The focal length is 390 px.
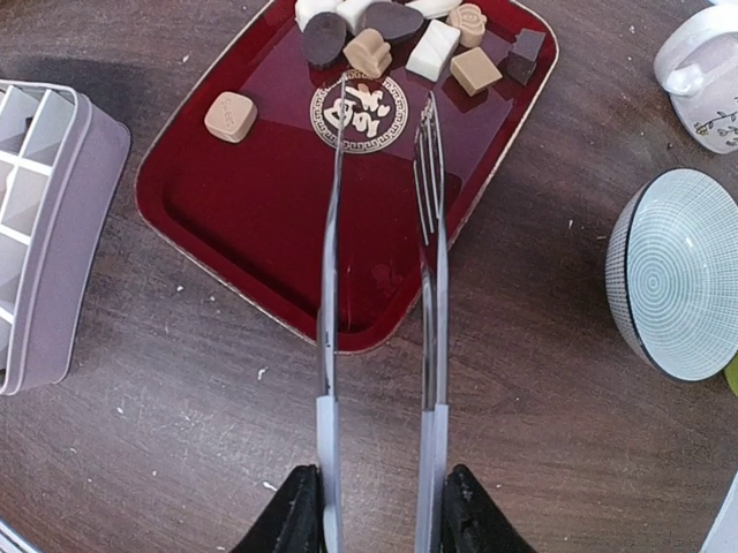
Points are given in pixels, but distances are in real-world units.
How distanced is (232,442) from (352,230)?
138 millimetres

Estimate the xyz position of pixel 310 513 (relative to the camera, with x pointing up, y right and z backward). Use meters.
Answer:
(-0.052, -0.014, -0.073)

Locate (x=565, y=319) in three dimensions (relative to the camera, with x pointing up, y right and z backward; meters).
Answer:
(-0.027, 0.111, -0.208)

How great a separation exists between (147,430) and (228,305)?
0.322 feet

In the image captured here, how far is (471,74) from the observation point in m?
0.194

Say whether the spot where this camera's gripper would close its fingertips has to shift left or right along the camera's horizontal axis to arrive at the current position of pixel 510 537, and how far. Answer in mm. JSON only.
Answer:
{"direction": "right", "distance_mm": 23}

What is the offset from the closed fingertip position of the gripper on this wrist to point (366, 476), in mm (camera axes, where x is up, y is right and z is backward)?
(-60, -6, -108)

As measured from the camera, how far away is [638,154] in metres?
0.215

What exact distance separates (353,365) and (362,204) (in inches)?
3.39

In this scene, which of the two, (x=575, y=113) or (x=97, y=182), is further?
(x=575, y=113)

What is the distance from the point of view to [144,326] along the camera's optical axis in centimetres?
20.2

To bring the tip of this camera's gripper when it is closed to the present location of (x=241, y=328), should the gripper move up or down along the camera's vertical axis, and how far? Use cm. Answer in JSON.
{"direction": "up", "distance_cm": 2.4}

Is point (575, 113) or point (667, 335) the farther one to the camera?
point (575, 113)

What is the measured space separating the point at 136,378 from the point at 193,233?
9.5 cm

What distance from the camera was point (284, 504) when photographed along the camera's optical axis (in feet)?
0.235

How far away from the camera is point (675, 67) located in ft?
0.554

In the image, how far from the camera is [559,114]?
0.215 meters

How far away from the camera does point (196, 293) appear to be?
20.4 cm

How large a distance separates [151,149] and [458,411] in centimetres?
22.5

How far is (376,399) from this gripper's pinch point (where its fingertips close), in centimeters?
11.2

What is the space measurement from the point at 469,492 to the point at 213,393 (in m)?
0.169

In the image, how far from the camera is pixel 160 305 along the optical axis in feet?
0.666

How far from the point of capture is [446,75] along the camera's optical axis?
21.3 cm

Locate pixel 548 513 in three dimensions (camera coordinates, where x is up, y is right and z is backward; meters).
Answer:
(-0.153, 0.111, -0.200)
